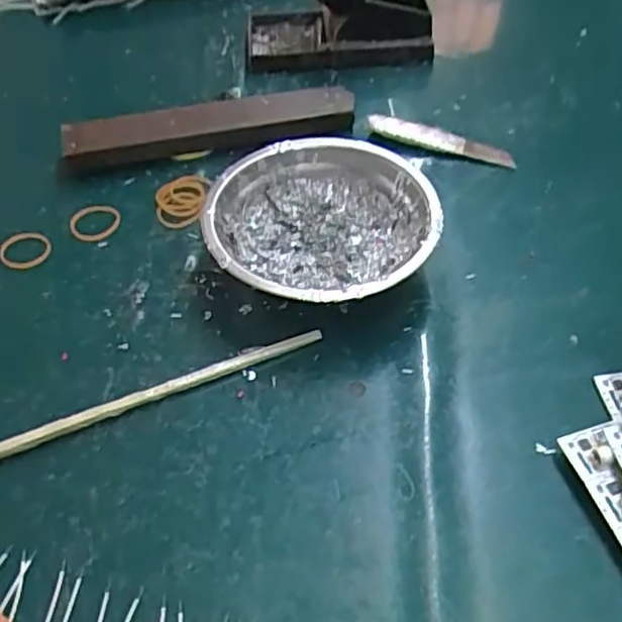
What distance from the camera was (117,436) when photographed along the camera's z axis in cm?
32.1

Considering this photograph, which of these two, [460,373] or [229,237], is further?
[229,237]

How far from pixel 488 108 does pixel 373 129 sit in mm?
88

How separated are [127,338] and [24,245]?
0.103 m

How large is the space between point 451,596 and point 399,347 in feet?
0.415

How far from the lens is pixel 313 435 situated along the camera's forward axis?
32.1 cm

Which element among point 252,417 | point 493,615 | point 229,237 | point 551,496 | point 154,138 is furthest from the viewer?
point 154,138

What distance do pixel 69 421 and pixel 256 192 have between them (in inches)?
6.73

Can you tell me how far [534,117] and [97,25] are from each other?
0.374m

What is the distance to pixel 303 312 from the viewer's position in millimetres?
363

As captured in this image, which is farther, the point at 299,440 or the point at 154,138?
the point at 154,138

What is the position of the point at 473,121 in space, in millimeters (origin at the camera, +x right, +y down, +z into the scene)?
(114, -133, 466)

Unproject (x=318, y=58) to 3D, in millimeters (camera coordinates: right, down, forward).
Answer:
(6, -193, 506)

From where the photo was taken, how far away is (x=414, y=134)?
449mm

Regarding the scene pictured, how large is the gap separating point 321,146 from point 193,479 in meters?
0.215

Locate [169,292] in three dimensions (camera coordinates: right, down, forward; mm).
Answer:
(-82, -11, 383)

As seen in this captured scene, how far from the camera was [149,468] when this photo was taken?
0.311 metres

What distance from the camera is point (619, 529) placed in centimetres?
27.5

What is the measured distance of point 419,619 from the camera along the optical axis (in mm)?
265

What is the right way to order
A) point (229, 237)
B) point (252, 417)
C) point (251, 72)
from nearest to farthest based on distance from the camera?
1. point (252, 417)
2. point (229, 237)
3. point (251, 72)

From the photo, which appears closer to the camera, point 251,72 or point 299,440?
point 299,440

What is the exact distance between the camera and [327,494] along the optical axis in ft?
0.992

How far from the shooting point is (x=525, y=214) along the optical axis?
1.346ft
